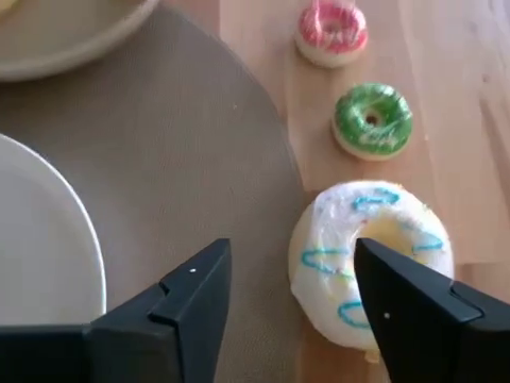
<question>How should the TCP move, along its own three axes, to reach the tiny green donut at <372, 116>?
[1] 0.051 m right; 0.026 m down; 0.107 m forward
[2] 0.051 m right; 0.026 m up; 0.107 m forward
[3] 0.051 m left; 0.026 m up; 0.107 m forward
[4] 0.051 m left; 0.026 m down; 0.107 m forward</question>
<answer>[2] 0.051 m right; 0.026 m up; 0.107 m forward</answer>
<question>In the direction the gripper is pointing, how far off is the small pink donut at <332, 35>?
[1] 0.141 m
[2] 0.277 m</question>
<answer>[1] 0.141 m</answer>
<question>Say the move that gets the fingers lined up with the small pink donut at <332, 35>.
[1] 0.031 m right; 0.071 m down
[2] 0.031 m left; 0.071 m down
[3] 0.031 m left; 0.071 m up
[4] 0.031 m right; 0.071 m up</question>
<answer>[4] 0.031 m right; 0.071 m up</answer>
